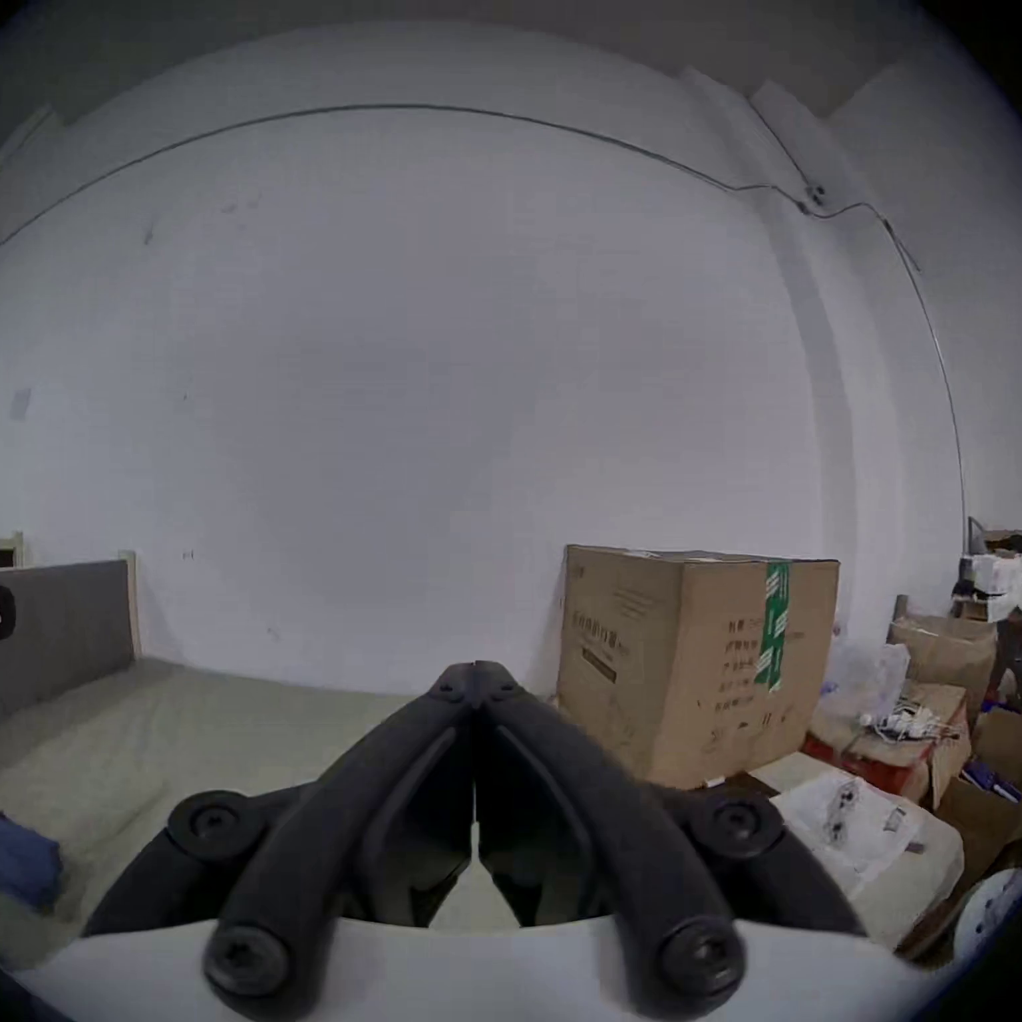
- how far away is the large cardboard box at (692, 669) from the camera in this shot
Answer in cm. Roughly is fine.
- approximately 58 centimetres
